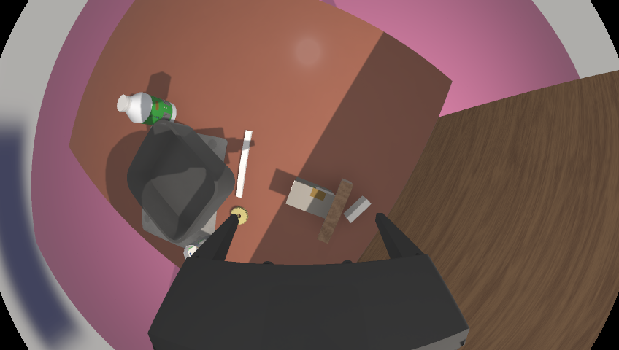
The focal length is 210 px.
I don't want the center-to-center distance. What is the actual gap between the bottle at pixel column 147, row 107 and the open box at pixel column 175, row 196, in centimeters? 1.9
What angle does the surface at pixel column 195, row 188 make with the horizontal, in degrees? 0
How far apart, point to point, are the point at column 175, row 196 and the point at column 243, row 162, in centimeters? 18.3
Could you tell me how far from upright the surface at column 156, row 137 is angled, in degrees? 0
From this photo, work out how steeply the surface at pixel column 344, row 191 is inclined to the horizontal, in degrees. 10
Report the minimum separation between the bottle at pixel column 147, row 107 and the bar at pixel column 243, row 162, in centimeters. 17.9
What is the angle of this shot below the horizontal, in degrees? 85
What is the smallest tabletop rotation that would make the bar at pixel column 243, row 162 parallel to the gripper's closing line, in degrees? 79
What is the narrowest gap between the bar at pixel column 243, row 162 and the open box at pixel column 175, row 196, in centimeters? 0.6
